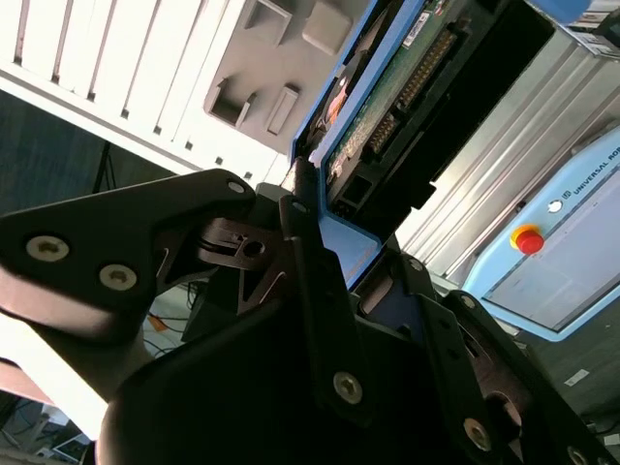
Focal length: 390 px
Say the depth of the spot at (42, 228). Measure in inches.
It's about 3 inches away.

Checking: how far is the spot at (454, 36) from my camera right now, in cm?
Maybe 11 centimetres.

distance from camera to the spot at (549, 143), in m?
Approximately 0.45 metres.

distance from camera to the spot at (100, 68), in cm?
About 42 centimetres.

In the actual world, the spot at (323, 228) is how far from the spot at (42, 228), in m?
Roughly 0.08 metres in a straight line.

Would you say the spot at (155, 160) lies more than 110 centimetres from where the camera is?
No

